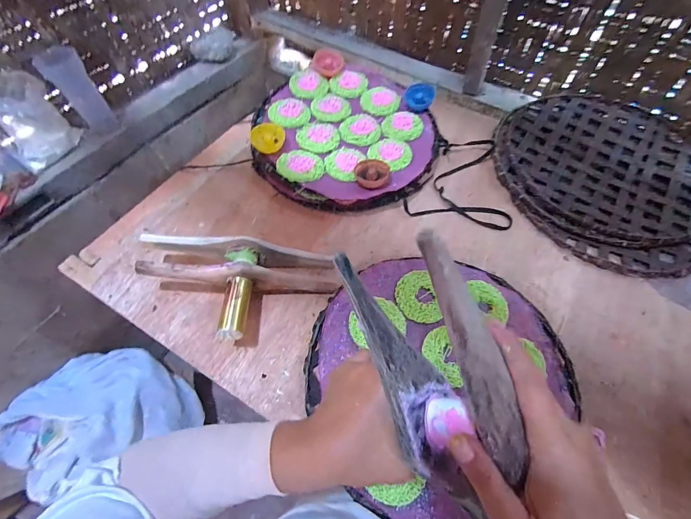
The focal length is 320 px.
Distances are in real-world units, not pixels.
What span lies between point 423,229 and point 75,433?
107.7 centimetres

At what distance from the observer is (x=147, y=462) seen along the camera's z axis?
0.272 meters

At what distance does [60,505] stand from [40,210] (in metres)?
0.752

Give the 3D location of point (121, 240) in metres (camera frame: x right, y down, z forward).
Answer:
(-0.375, -0.031, 0.540)

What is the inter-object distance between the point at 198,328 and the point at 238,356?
7.4 centimetres

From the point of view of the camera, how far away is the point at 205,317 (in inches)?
18.61

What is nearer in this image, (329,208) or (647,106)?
(329,208)

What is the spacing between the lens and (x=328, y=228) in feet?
1.832

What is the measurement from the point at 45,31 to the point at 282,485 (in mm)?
995

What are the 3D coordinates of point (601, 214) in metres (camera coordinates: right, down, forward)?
(0.434, -0.076, 0.545)

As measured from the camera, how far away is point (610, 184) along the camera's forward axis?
0.586 metres

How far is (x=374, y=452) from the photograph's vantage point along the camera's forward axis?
0.223 m

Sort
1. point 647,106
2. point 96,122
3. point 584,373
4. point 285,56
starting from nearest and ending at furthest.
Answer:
point 584,373 → point 647,106 → point 96,122 → point 285,56

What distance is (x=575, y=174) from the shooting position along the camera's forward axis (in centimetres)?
60.3

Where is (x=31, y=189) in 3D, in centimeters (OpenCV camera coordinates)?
(-69.7, -15.6, 71.6)

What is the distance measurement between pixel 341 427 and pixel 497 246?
0.434 metres

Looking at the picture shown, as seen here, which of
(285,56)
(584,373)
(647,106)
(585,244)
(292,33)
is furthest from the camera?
(285,56)

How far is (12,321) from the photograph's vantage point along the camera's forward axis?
775 millimetres

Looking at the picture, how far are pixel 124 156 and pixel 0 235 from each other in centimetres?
30.5

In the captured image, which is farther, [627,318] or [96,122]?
[96,122]

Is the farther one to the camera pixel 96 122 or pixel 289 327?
pixel 96 122

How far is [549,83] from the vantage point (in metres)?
0.770

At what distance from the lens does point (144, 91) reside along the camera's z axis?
908mm
